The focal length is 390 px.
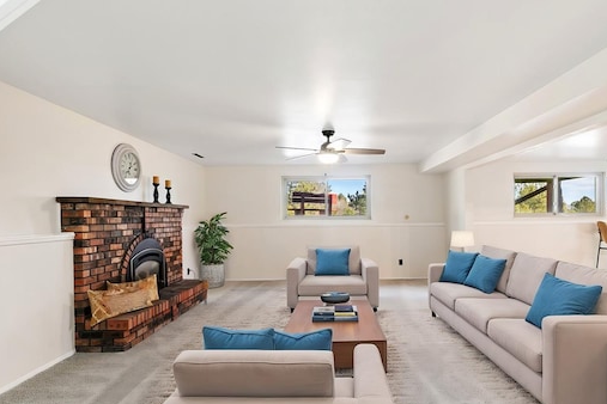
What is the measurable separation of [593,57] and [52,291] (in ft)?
14.9

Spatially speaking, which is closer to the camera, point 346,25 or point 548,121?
point 346,25

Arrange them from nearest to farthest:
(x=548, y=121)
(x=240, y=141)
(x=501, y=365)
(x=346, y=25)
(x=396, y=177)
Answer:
(x=346, y=25) < (x=501, y=365) < (x=548, y=121) < (x=240, y=141) < (x=396, y=177)

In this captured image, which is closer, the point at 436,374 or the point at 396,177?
the point at 436,374

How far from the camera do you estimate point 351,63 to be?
2.63 m

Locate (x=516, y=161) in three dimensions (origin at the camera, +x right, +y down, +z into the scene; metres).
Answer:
(4.07, -0.76, 7.19)

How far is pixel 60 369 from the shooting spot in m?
3.34

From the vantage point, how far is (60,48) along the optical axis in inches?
97.1

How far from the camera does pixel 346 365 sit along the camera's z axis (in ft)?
9.75

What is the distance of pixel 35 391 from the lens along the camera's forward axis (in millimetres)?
2944

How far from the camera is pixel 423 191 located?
24.9 ft

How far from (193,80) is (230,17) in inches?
41.5

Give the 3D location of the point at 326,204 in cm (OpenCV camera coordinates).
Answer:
(47, 7, 787)

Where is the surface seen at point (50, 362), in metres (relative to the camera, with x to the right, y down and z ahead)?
(-2.20, 1.41, 3.44)

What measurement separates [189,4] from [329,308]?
2.81 metres

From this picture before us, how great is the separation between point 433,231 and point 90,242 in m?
5.94

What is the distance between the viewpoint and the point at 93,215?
3917 mm

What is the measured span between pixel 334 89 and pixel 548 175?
20.3 feet

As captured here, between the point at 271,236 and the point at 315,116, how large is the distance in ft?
13.5

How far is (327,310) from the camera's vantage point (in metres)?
3.69

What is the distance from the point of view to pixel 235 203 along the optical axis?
25.5 feet

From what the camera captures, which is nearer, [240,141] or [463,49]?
[463,49]

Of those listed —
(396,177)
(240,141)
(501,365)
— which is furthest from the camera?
(396,177)
